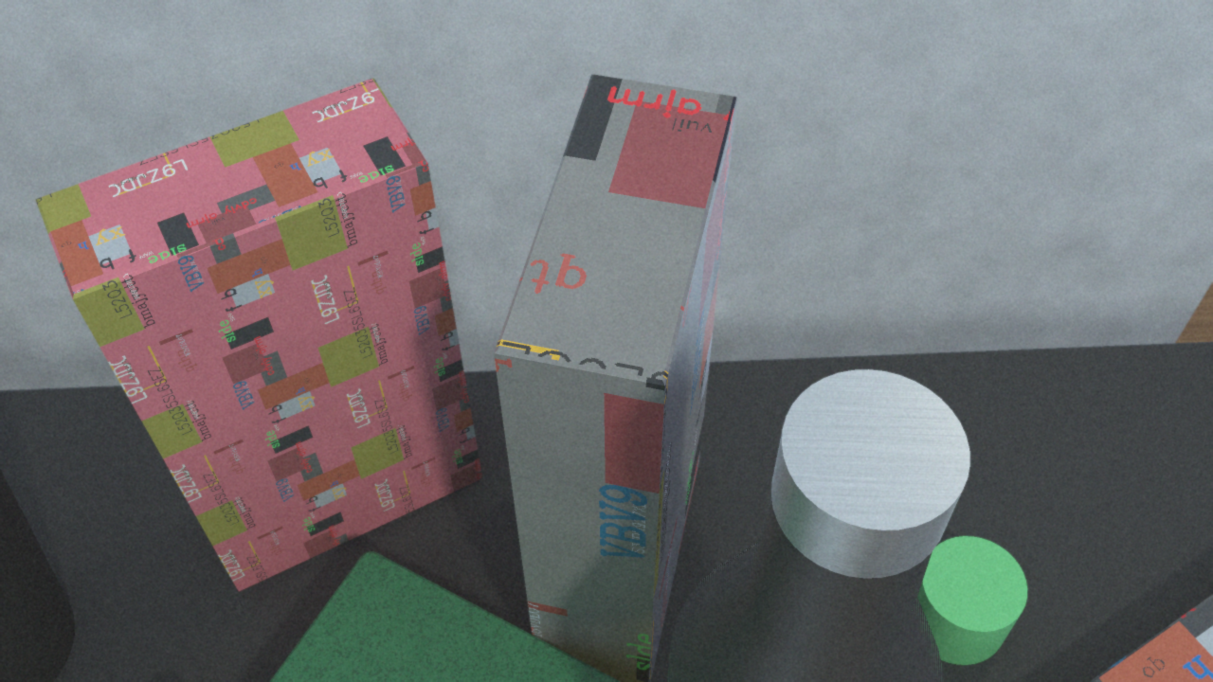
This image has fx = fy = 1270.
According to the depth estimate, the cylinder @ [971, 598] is 40.6 cm from the camera.
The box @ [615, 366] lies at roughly 27.1 cm from the camera.
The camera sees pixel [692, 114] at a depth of 31.6 cm.
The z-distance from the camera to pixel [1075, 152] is 87.1 cm.
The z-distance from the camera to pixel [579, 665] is 38.5 cm.
